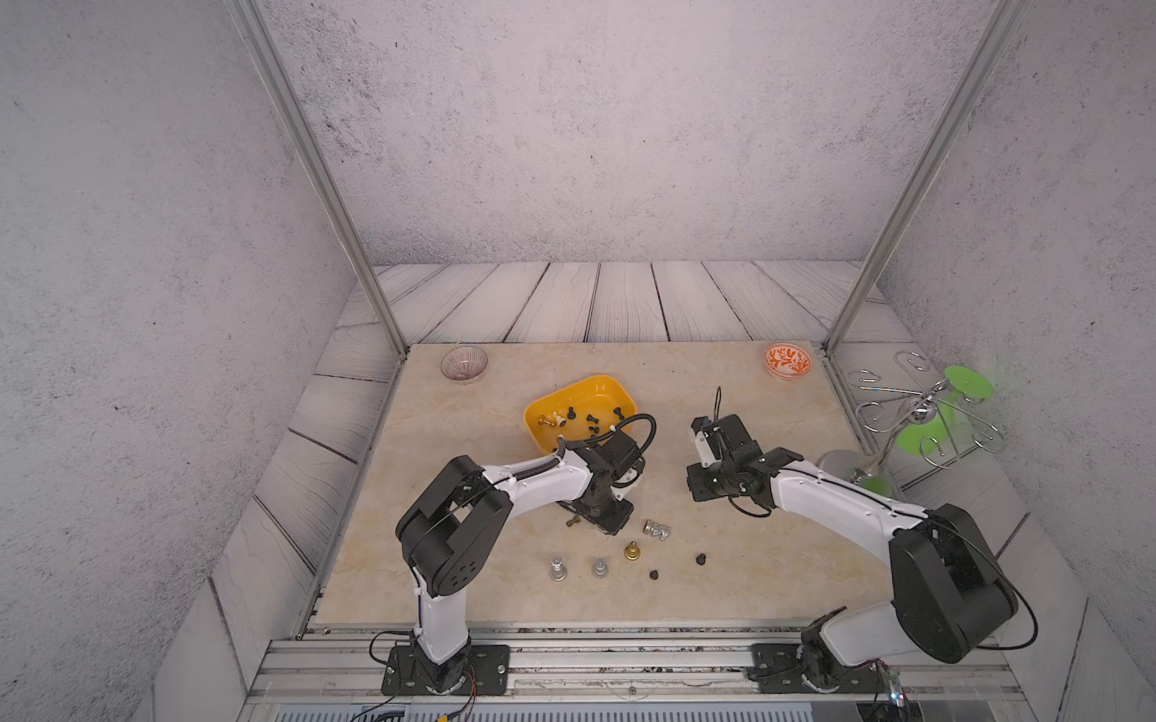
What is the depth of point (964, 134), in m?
0.82
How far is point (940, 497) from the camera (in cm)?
89.6
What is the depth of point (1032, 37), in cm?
69.8
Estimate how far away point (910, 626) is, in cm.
46.4
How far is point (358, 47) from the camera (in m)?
0.76
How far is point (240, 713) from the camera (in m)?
0.72
